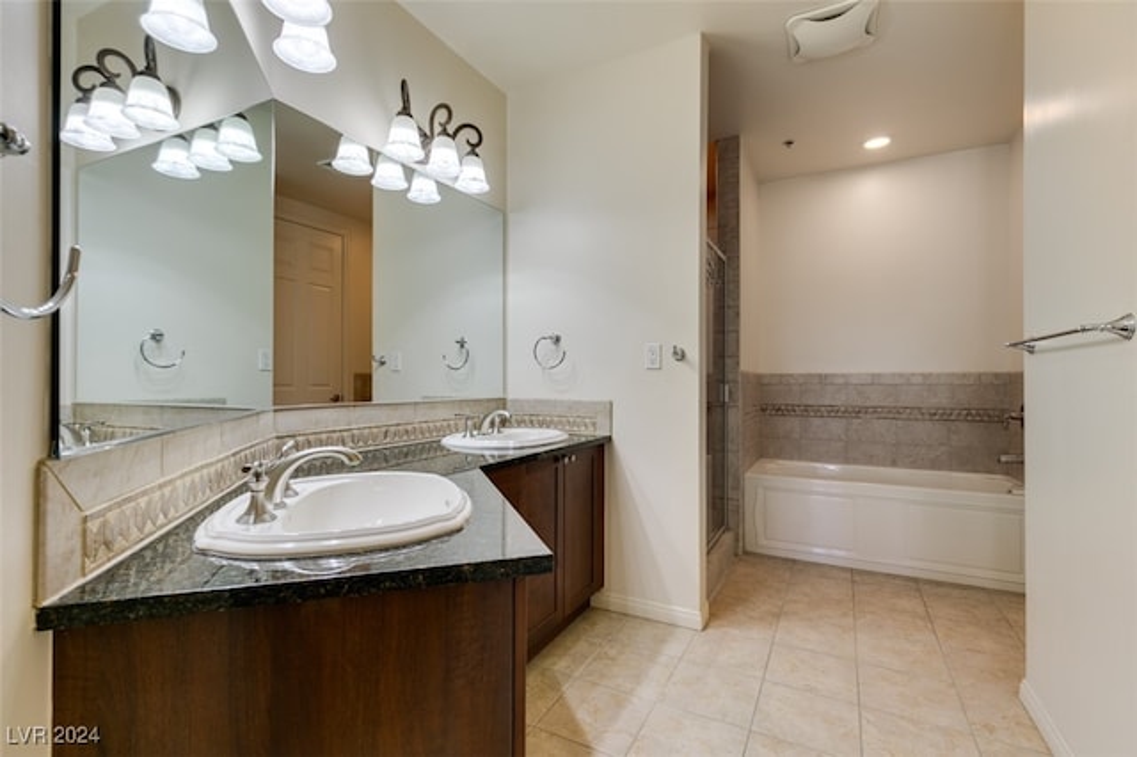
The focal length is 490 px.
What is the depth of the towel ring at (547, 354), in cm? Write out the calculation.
Edge pixels: (549, 334), (549, 371)
Physical size ≈ 19.1 cm
Size in the image = 371 − 334 = 37 px
Depth = focal length × physical size / size in the image = 490 × 19.1 / 37 = 252.9 cm
